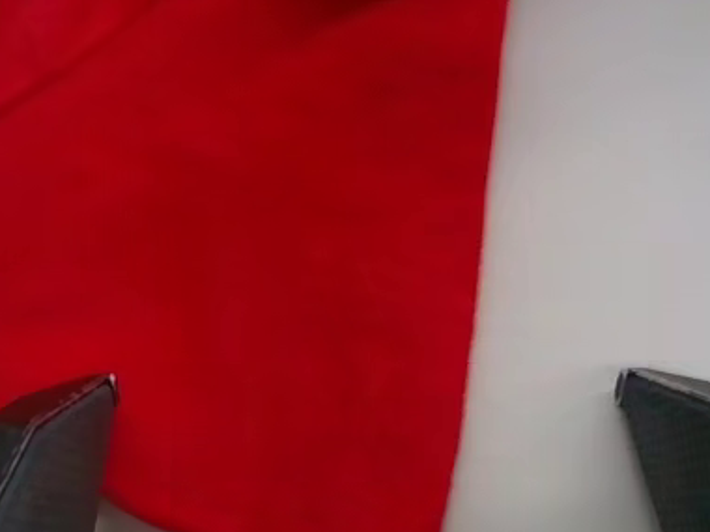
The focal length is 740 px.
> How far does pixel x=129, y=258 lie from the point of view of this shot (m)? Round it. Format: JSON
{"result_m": 0.12}
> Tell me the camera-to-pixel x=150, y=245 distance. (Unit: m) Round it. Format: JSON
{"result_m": 0.12}
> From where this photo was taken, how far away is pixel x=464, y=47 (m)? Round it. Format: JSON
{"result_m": 0.12}
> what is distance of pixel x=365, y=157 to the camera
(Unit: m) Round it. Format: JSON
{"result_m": 0.12}
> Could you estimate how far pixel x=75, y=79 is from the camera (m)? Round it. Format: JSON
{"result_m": 0.14}
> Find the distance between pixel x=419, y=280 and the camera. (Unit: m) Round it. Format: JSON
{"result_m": 0.11}
